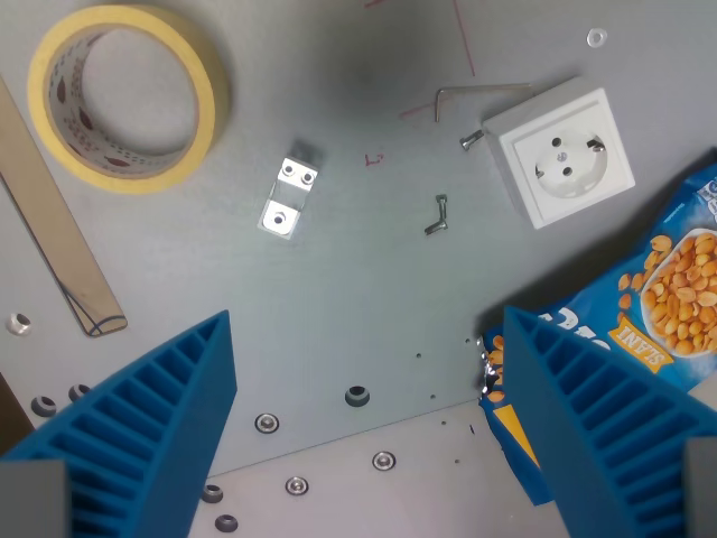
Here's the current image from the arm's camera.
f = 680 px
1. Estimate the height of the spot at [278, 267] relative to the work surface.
It's 0.0 centimetres up.
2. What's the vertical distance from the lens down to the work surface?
The camera is at 42.2 centimetres.
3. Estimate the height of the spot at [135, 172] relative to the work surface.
Its height is 4.5 centimetres.
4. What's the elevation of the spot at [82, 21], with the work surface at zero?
It's 5.2 centimetres up.
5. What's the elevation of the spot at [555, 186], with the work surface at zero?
Its height is 4.4 centimetres.
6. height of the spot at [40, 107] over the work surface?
Its height is 5.2 centimetres.
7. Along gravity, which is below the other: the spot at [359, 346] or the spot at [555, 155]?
The spot at [359, 346] is lower.
